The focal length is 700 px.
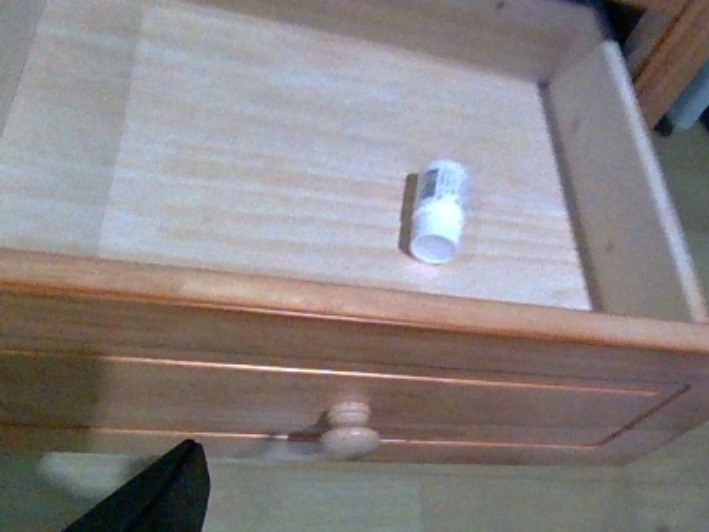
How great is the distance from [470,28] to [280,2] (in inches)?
4.93

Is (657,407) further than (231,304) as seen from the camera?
Yes

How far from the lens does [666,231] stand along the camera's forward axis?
1.211 feet

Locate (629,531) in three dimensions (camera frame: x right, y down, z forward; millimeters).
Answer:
(259, 250, 617)

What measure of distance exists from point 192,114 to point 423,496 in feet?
1.201

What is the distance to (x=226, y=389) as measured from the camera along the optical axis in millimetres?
283

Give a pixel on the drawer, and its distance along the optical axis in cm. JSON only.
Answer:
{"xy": [301, 395], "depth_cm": 28.9}

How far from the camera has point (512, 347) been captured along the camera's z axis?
263 mm

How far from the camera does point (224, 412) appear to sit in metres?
0.303

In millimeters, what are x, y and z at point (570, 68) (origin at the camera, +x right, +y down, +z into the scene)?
(151, -138, 487)

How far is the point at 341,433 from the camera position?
1.017 ft

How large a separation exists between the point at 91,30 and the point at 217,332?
0.275 metres

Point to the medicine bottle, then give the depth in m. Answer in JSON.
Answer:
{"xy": [437, 211], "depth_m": 0.402}

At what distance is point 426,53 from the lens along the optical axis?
0.496m

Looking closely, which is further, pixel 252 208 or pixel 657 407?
pixel 252 208

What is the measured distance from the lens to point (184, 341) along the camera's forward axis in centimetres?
25.0

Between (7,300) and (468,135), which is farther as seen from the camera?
(468,135)

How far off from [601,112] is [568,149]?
4.0 centimetres

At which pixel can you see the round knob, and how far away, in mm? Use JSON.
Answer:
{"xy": [348, 429], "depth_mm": 309}

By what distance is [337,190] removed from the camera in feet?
1.388
